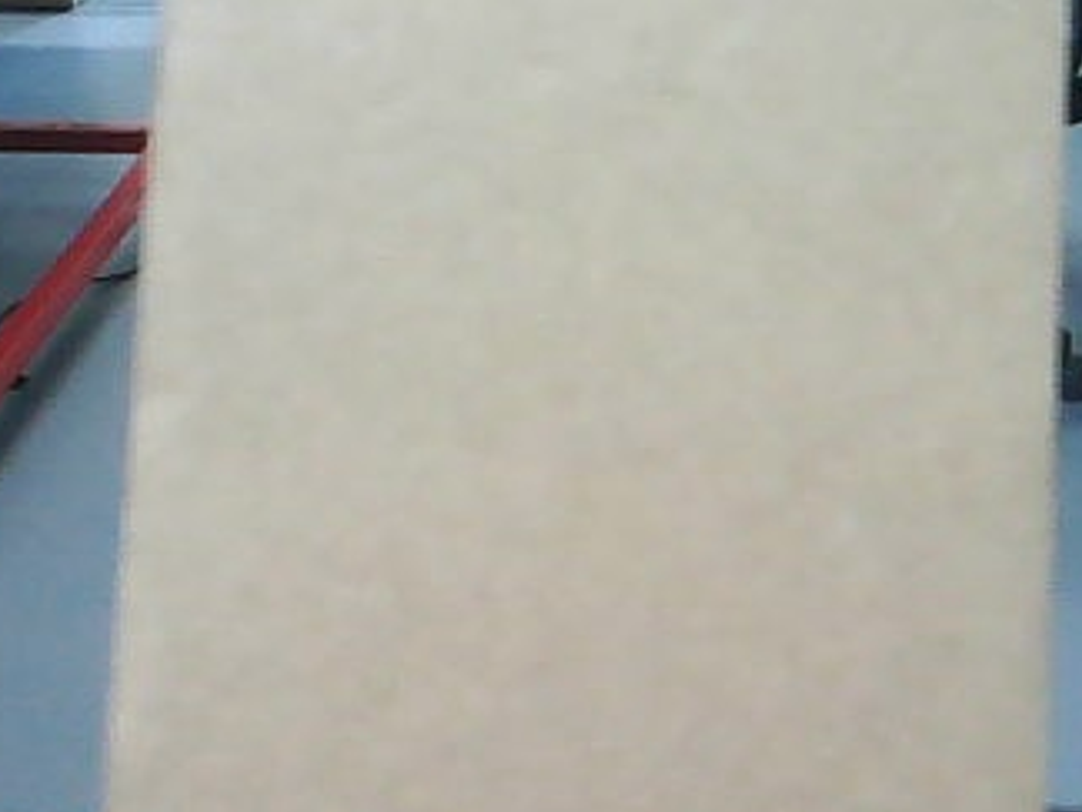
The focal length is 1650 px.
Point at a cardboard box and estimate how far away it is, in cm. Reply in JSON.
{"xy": [592, 496], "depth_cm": 8.2}
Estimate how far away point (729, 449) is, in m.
0.082
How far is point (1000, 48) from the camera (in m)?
0.084
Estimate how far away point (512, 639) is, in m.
0.081
